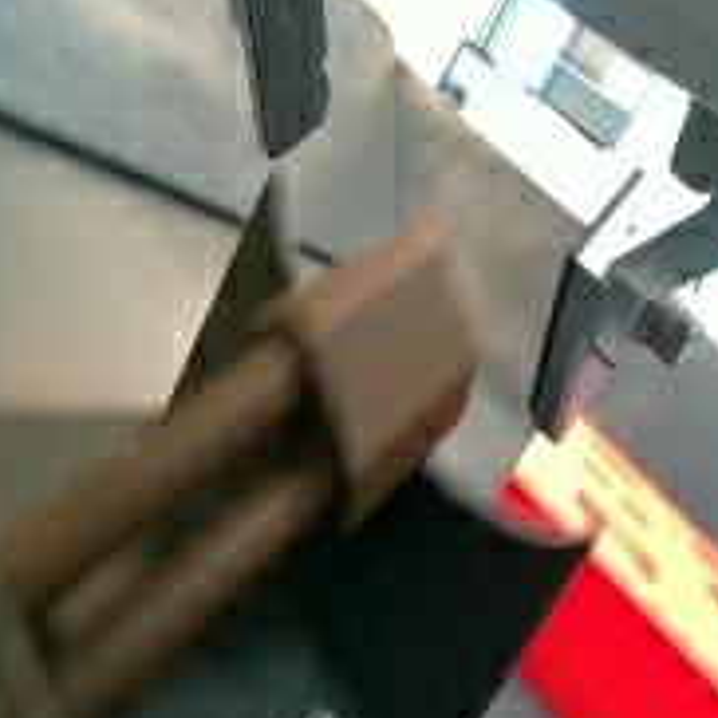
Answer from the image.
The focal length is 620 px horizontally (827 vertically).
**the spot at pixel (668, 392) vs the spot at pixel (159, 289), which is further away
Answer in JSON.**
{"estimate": "spot at pixel (668, 392)"}

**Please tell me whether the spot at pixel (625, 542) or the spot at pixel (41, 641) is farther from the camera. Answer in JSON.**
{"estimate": "spot at pixel (625, 542)"}

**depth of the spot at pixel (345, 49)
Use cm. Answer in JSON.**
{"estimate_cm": 57}

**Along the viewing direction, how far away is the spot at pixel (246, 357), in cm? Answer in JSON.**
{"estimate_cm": 13}

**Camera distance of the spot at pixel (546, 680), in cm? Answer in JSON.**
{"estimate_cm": 23}

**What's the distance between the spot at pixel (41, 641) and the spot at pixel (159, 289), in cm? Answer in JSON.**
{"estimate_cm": 18}

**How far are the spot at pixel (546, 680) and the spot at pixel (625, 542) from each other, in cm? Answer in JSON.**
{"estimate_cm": 6}

